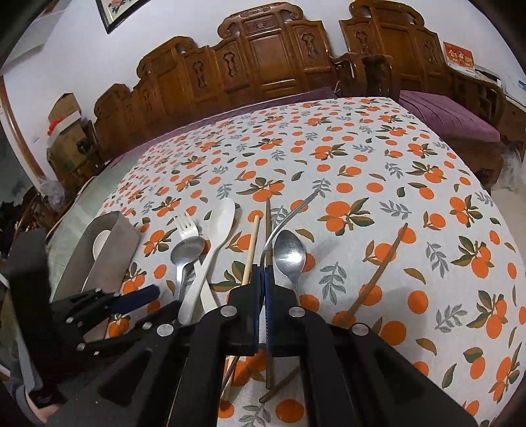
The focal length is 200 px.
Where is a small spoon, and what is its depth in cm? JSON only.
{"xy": [289, 251], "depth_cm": 18.1}
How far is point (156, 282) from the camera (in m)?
0.214
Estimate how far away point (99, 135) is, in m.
1.372
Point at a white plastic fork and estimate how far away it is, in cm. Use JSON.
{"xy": [185, 224], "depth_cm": 26.9}
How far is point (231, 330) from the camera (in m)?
0.074
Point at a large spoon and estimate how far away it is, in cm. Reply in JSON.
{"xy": [222, 218], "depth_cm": 25.0}
